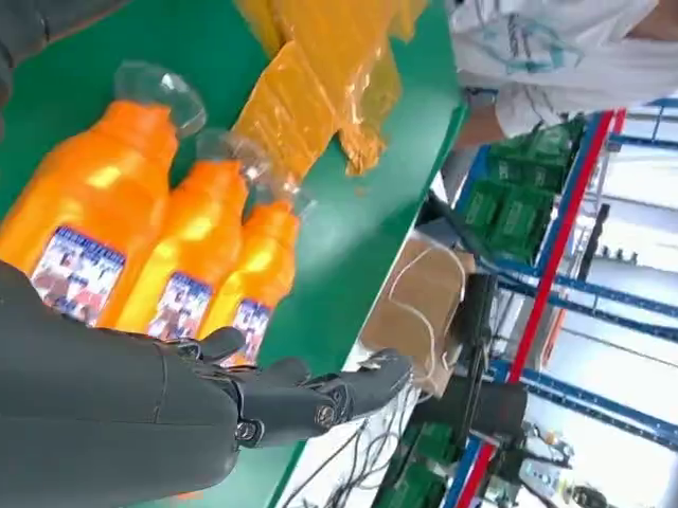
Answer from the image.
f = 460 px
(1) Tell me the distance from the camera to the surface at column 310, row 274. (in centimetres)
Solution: The depth is 61.3 centimetres.
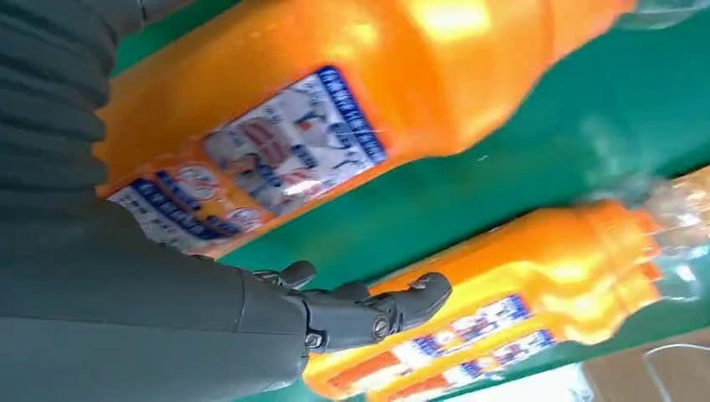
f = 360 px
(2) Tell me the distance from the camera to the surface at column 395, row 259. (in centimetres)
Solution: The depth is 29.3 centimetres.
